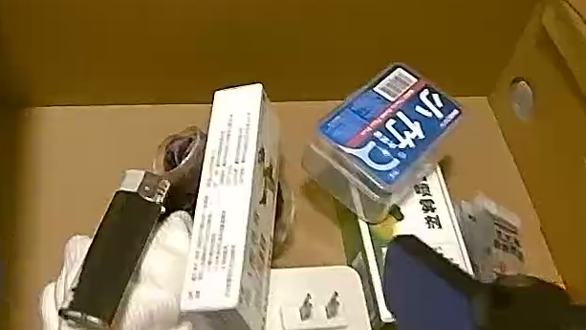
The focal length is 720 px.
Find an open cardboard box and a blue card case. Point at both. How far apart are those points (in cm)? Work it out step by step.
Open cardboard box: at (260, 1), depth ≈ 37.0 cm
Blue card case: at (389, 135), depth ≈ 34.7 cm
Difference across the image ≈ 9.3 cm
Depth difference = 37.0 - 34.7 = 2.3 cm
Distance = √(difference across the image² + depth difference²) = √(9.3² + 2.3²) = 9.6 cm
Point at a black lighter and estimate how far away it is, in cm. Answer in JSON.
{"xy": [117, 250], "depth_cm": 29.4}
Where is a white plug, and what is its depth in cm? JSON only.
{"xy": [313, 312], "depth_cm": 31.2}
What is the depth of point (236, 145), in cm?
33.5
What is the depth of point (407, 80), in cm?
37.5
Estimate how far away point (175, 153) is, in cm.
36.2
